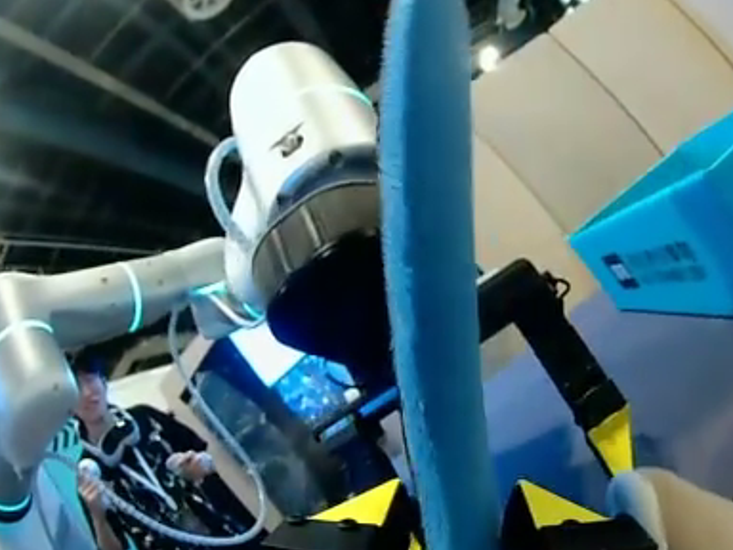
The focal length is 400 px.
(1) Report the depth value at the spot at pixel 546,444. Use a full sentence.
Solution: From the look of it, the spot at pixel 546,444 is 0.37 m from the camera.
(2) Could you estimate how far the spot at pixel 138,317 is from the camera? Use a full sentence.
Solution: The camera sees the spot at pixel 138,317 at a depth of 0.52 m.
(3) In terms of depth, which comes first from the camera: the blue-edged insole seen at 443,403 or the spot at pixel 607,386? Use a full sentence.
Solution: In this photo, of the blue-edged insole seen at 443,403 and the spot at pixel 607,386, the one closer to the camera is the blue-edged insole seen at 443,403.
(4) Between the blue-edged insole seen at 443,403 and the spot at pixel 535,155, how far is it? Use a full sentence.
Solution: Going straight from the spot at pixel 535,155 to the blue-edged insole seen at 443,403 covers 2.33 m.
